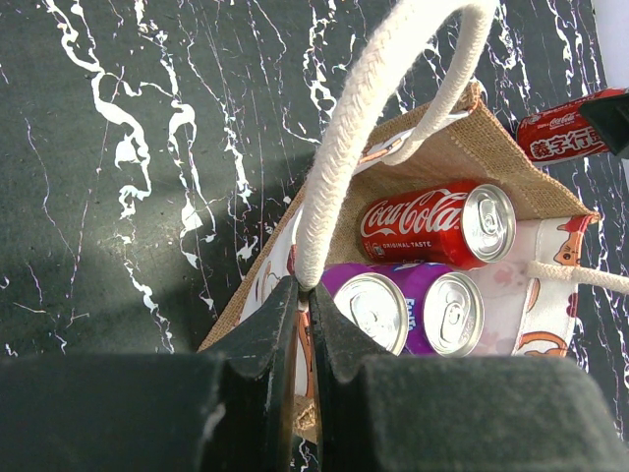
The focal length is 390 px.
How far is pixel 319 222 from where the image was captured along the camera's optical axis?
0.337ft

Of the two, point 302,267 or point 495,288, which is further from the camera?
point 495,288

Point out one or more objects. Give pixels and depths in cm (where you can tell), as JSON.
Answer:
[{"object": "red Coca-Cola can", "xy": [432, 224], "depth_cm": 25.8}, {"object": "bag", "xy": [462, 147], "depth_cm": 23.2}, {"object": "cream rope handle", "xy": [344, 128]}]

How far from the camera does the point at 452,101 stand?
15.9 cm

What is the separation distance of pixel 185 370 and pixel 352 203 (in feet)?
1.032

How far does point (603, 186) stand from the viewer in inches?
22.38

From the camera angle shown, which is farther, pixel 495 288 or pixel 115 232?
pixel 495 288

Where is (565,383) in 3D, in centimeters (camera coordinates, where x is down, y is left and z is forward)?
(1.2, -2.2, 3.2)

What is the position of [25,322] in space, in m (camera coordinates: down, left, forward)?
(0.050, 0.168, 0.227)

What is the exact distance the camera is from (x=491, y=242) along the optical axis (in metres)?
0.258

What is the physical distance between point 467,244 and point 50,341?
26.7 centimetres

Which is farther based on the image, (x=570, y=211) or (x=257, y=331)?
(x=570, y=211)

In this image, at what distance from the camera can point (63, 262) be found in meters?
0.238

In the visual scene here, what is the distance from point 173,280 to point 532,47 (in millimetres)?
537

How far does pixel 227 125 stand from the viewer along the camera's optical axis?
29.6 centimetres

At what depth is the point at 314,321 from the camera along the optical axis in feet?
0.354

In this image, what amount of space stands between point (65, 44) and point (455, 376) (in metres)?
0.306

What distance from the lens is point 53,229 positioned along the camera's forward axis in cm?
23.7
